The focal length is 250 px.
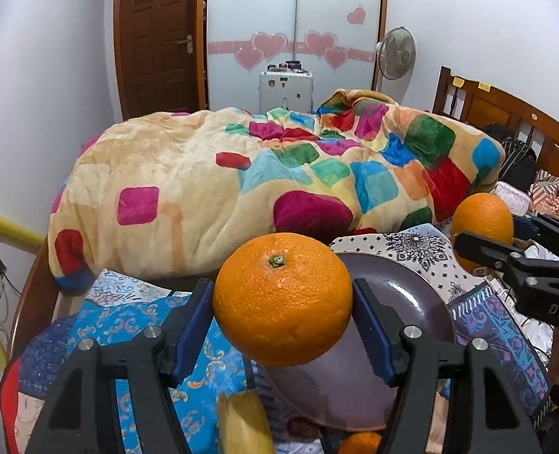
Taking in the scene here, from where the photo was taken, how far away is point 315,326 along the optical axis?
0.279 ft

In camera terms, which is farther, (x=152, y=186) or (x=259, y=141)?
(x=259, y=141)

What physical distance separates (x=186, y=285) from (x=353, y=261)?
29.1 centimetres

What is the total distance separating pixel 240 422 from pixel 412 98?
80.65 inches

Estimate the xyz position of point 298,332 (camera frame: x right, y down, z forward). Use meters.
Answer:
(0.007, 0.038, 0.084)

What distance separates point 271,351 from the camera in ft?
0.281

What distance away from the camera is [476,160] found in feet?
1.508

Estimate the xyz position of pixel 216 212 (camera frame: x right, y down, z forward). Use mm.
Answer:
(-113, -25, 431)

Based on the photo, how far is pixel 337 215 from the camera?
42.5 centimetres

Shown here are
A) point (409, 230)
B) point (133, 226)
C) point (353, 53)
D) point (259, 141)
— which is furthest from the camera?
point (353, 53)

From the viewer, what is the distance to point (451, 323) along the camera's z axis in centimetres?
18.9

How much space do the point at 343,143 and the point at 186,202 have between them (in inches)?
17.90

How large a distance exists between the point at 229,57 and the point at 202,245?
5.644 feet

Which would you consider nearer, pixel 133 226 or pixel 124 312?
pixel 124 312

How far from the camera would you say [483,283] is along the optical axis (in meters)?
0.243

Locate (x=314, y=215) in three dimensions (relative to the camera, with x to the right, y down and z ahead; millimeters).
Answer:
(57, -18, 400)

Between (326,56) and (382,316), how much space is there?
2106 mm

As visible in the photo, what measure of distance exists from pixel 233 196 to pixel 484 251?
410mm

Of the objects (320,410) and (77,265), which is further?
(77,265)

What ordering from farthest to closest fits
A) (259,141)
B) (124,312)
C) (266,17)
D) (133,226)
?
(266,17), (259,141), (133,226), (124,312)

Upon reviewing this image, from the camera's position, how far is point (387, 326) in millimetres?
74

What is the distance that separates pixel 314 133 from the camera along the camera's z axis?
874mm

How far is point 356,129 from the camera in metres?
0.833
